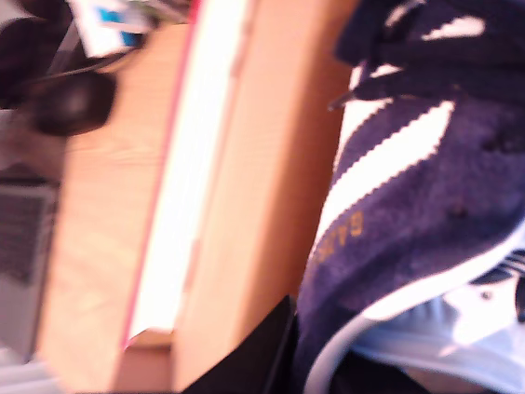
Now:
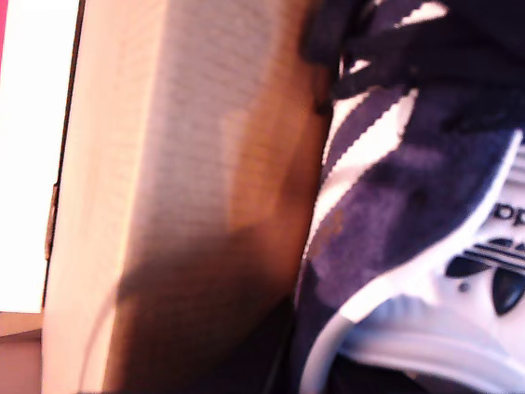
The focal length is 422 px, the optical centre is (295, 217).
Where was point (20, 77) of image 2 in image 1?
[195, 142]
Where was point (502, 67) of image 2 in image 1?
moved
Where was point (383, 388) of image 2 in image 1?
on the gripper
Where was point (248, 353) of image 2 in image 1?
on the gripper
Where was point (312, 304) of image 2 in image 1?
on the gripper
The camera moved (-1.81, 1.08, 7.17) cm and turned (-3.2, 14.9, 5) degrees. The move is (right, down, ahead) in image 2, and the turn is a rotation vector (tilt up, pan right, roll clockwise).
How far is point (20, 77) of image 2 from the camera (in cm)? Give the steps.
In image 1: (195, 142)
Lens distortion: small
With the camera's turn undone = (195, 142) rotated by (3.2, -14.9, -5) degrees = (58, 123)
Parallax in y = 123 − 77 = 46 px
Pixels from centre = 123 − 217 = -94 px
Depth = (focal length × move down − pixels from centre × move ahead) ÷ parallax = (422 × 1.08 − (-94) × 7.17) ÷ 46 = (455.76 − (-673.98)) ÷ 46 = 1129.74 ÷ 46 = 24.6 cm
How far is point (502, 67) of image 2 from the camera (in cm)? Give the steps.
In image 1: it moved, so can't triangulate
Depth ≈ 7.6 cm
